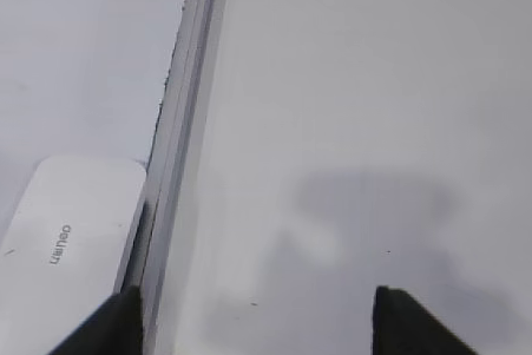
Which way should I jog the tool to line it up with the eraser at [56, 265], left or right?
Answer:
left
Robot, how far forward along the tool axis is the eraser at [56, 265] from your fingertips (mm)? Number only.
Answer:
156
